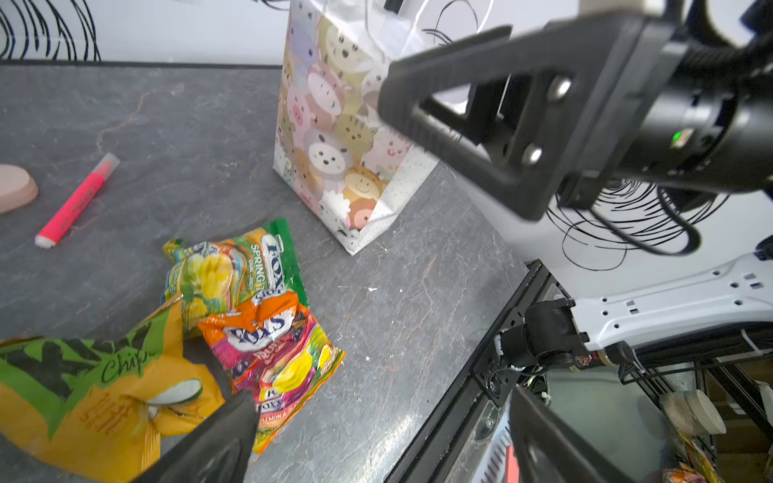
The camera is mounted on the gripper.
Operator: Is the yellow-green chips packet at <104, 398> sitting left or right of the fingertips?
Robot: Left
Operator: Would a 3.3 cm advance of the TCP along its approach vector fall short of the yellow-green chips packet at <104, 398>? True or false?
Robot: True
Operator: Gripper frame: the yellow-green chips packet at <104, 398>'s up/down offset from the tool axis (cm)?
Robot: 9.9 cm down
